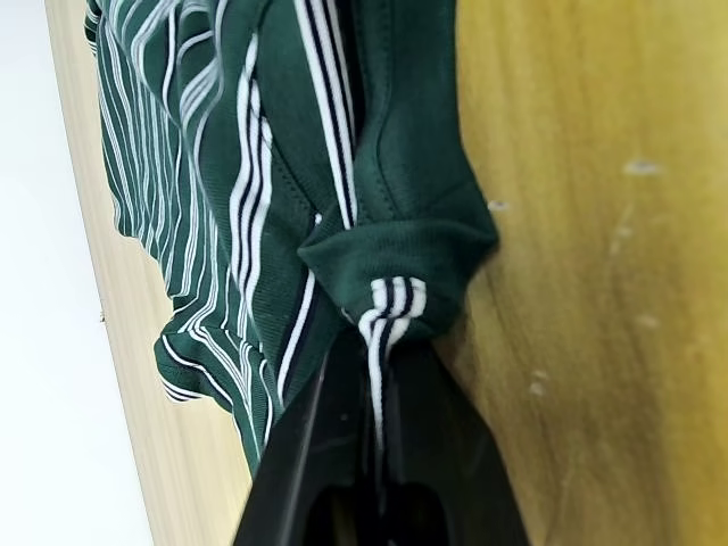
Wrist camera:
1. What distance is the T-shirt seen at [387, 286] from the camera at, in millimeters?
72 mm
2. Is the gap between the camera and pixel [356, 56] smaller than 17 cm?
yep
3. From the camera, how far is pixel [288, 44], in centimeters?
7.7 cm
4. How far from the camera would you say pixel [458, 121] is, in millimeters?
71 mm
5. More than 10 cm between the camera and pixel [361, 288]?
nope
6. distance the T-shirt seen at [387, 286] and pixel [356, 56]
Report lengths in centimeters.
4.8 cm
